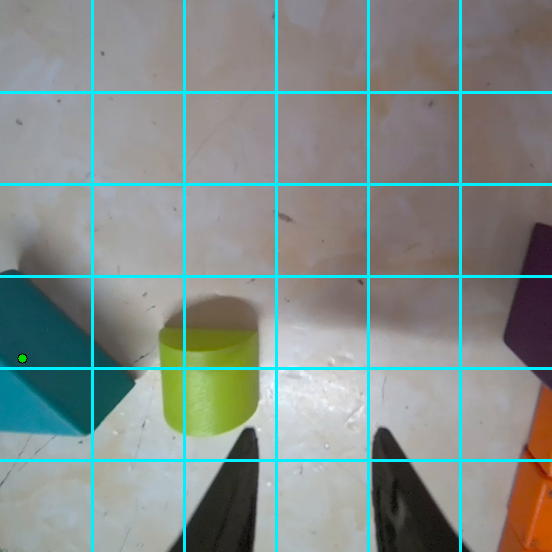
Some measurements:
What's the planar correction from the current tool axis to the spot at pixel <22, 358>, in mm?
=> Left: 91 mm, up: 11 mm
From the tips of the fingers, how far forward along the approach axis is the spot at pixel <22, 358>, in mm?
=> 23 mm
